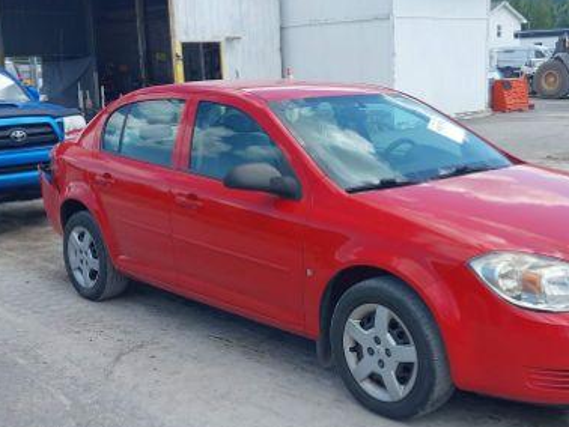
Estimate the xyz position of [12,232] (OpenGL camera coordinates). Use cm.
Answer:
(-295, -20, -844)

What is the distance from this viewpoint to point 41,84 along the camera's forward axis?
28706 mm

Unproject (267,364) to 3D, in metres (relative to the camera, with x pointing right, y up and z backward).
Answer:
(-0.10, -0.87, -4.39)

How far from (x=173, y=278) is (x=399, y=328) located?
1813mm

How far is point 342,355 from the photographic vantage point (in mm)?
3785

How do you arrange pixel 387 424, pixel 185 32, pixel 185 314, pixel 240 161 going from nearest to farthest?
pixel 387 424
pixel 240 161
pixel 185 314
pixel 185 32

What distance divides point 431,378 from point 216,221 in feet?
5.25

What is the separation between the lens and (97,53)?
26.9 metres

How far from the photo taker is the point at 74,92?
27536 mm

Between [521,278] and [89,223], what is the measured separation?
11.4ft

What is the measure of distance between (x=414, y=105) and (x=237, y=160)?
1.35 m

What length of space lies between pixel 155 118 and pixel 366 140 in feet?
5.14

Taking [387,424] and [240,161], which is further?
[240,161]

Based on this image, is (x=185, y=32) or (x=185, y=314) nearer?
(x=185, y=314)

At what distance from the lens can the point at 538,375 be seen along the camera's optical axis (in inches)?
124

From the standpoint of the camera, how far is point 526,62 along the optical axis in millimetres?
37202

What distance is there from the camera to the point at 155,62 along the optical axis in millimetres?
24623

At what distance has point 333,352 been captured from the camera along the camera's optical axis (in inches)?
152

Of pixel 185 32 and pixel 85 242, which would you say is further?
pixel 185 32

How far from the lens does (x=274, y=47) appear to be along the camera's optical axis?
68.9ft

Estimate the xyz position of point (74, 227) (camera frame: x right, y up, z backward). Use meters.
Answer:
(-1.59, -0.11, -5.85)

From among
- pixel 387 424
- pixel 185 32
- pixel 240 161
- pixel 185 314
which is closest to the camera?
pixel 387 424

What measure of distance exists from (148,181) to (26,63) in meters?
25.8
